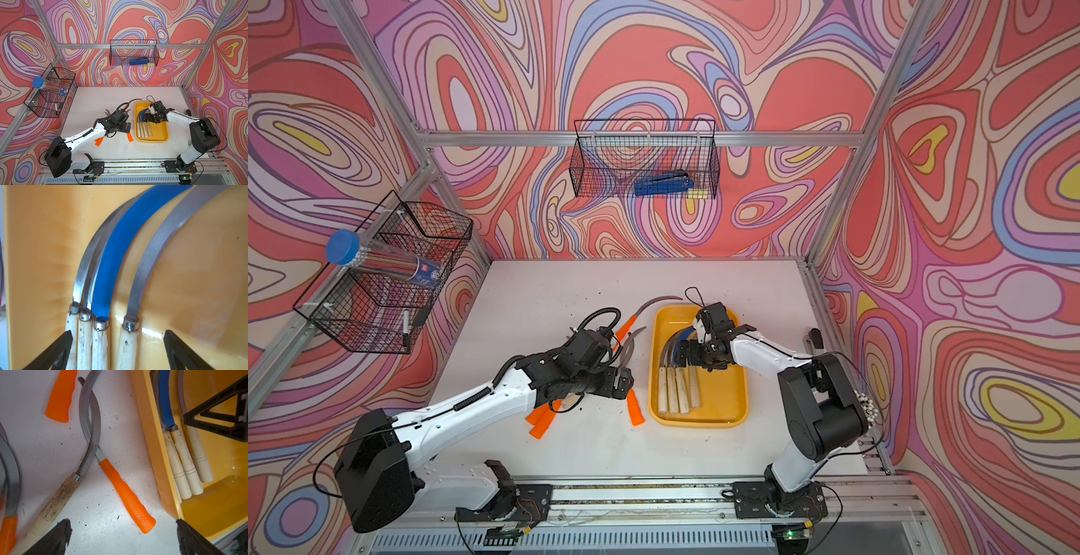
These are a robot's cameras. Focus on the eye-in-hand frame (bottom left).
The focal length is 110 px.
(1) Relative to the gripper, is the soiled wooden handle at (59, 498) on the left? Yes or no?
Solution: Yes.
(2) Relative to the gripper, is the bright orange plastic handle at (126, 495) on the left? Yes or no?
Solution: No.
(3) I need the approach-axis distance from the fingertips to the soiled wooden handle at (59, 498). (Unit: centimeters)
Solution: Approximately 5.8 cm.
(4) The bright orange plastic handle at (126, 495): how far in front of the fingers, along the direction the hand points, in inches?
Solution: Approximately 3.3 in.
